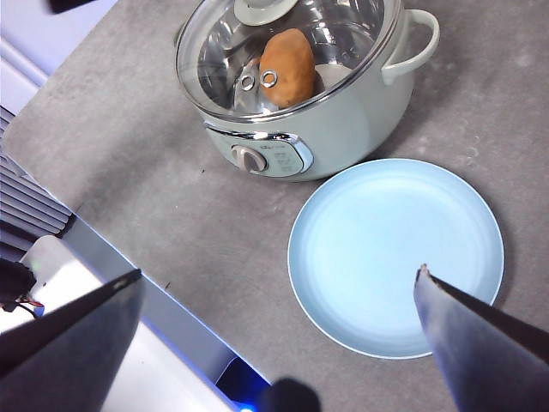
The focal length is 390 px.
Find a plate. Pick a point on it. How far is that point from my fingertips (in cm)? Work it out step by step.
Where the fingertips would meet: pixel (281, 279), depth ≈ 13.4 cm
Plate: pixel (395, 258), depth ≈ 38.8 cm
Ahead = object depth - fingertip depth = 38.8 - 13.4 = 25.4 cm
Right of the fingertips ≈ 11.4 cm
Down from the fingertips ≈ 2.8 cm
Straight-line distance = √(ahead² + right² + down²) = √(25.4² + 11.4² + 2.8²) = 28.0 cm
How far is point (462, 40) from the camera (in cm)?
47.3
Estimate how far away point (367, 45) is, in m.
0.46
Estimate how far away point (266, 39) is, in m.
0.49
